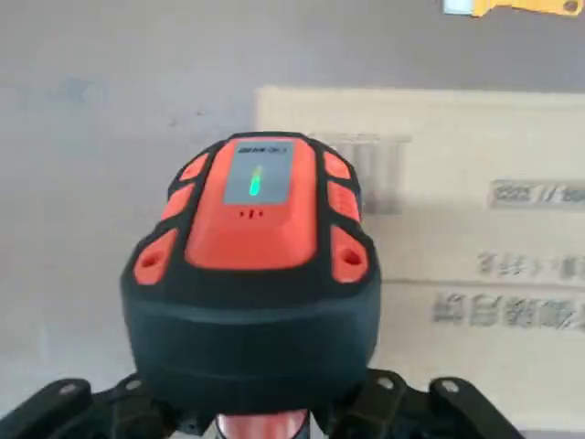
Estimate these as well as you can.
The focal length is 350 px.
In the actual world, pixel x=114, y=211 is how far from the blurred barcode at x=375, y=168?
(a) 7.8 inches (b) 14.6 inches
(b)
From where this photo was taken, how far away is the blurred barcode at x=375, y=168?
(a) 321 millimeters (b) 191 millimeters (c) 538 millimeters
(b)
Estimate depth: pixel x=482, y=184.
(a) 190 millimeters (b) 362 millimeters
(a)
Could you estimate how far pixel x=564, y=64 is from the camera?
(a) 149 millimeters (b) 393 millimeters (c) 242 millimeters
(b)
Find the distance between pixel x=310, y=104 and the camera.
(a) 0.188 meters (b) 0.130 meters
(a)
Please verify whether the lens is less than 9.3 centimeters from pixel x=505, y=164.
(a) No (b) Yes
(a)
